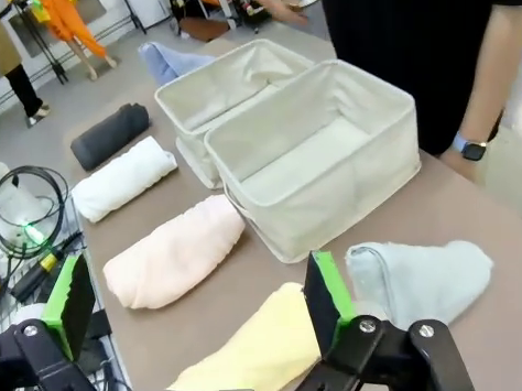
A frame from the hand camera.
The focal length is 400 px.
Question: Tapping the pink towel @ [173, 259] on its left edge sends it which way, away from the centre or toward the centre of the image? Format: JSON
Answer: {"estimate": "toward the centre"}

Question: Cutting the print down the middle and keeping only the right piece, would you still have most of the pink towel @ [173, 259]? Format: JSON
Answer: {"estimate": "no"}

